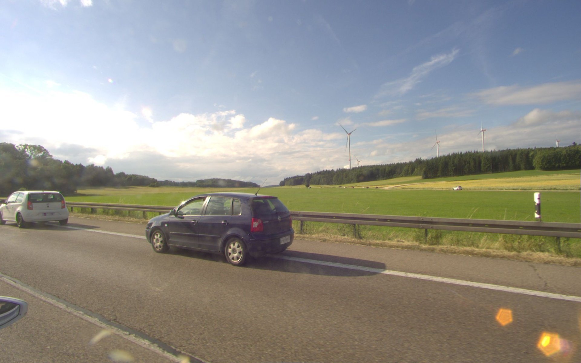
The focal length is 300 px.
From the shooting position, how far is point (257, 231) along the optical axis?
18.1 feet

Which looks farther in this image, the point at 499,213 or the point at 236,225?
the point at 499,213

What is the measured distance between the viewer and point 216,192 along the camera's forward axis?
653 centimetres

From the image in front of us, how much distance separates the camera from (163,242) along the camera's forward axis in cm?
700

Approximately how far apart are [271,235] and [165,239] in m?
2.92

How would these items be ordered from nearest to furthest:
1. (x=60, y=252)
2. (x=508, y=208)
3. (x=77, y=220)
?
1. (x=60, y=252)
2. (x=77, y=220)
3. (x=508, y=208)

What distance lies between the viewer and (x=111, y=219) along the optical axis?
15.1 meters

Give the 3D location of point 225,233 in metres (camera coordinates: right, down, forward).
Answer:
(-1.33, 0.90, 6.02)

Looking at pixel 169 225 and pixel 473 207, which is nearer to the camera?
pixel 169 225

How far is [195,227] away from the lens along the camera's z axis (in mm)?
6401

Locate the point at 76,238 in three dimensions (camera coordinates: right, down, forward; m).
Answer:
(-6.56, 1.52, 9.09)

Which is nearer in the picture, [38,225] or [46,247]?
[46,247]

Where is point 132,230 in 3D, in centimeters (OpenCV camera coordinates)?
(-580, 155, 1090)

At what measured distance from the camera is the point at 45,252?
23.2ft

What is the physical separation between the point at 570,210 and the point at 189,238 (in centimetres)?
4902

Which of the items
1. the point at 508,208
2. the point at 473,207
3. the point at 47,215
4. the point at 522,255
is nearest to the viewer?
the point at 522,255

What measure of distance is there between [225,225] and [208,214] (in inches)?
19.6

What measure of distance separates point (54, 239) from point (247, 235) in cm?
708

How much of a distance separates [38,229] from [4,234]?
55.7 inches

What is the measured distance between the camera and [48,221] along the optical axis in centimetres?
1411

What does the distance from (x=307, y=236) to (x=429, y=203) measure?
178ft

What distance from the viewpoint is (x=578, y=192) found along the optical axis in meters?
74.6

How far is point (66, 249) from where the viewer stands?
7.55m
